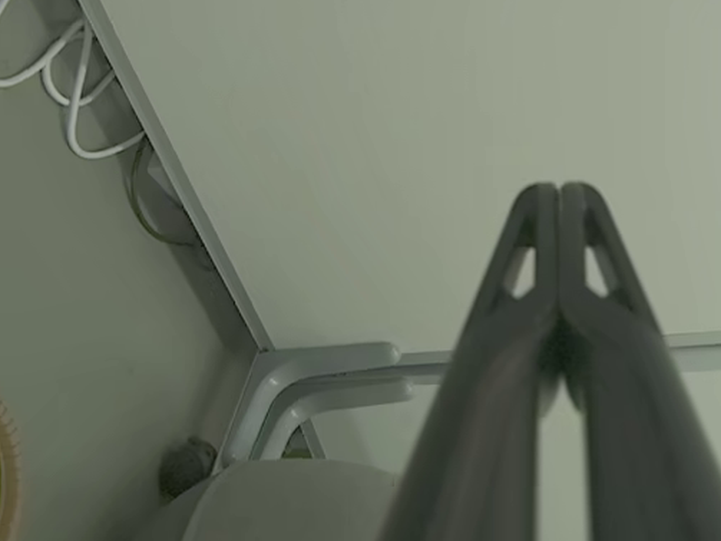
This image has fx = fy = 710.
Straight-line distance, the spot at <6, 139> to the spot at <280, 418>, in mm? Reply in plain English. The actual distance between the spot at <6, 139> and the spot at <280, 418> is close to 487 mm.
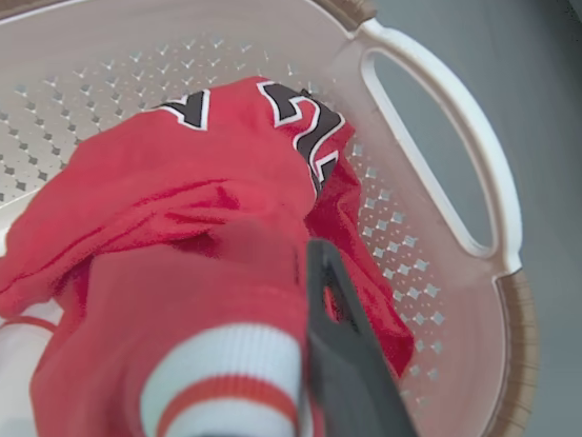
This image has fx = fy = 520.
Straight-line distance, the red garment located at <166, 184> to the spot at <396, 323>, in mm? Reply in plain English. The actual distance between the red garment located at <166, 184> and the spot at <396, 323> is close to 137 mm.
